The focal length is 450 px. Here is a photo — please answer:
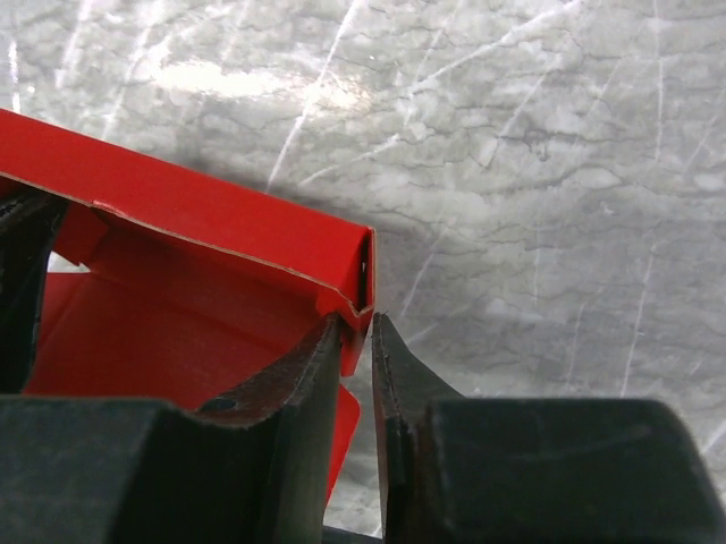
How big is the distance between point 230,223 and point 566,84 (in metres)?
0.132

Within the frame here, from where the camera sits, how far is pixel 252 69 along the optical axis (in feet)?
0.598

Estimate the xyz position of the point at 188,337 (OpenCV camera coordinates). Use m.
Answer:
(-0.076, 0.028, 0.186)

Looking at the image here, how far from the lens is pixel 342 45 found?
0.573 ft

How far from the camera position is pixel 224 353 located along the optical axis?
0.605 feet

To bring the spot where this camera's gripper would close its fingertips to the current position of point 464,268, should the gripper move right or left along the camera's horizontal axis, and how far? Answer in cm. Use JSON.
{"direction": "right", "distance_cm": 4.4}

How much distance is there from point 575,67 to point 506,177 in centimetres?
4.6

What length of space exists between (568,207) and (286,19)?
0.440 feet

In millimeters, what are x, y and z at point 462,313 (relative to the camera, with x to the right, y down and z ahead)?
(39, 19, 191)

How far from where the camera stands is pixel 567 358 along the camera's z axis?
0.188 metres

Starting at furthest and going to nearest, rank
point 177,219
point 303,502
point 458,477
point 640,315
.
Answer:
point 640,315
point 177,219
point 303,502
point 458,477

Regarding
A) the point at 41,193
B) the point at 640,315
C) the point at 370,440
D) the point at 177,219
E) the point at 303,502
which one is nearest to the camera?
the point at 303,502

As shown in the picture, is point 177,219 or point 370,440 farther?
point 370,440

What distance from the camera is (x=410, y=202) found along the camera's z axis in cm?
18.4

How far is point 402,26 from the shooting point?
0.170 metres

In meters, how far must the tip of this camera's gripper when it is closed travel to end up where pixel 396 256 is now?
0.050

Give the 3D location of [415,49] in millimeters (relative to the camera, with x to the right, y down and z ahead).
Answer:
(17, -85, 171)

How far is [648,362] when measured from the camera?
0.183 metres

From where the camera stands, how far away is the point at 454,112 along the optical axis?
17.4cm

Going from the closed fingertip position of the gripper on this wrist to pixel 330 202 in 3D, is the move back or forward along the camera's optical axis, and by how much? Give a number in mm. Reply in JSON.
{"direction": "forward", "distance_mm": 40}

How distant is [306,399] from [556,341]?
0.457 feet

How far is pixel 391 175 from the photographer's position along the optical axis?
0.599ft

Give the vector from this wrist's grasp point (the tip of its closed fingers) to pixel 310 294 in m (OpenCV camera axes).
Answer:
(-0.021, -0.008, 0.043)

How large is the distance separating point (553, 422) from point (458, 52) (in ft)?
0.546

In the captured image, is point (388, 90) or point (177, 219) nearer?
point (177, 219)

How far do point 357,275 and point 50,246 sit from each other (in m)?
0.122

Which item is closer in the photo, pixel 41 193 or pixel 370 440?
pixel 41 193
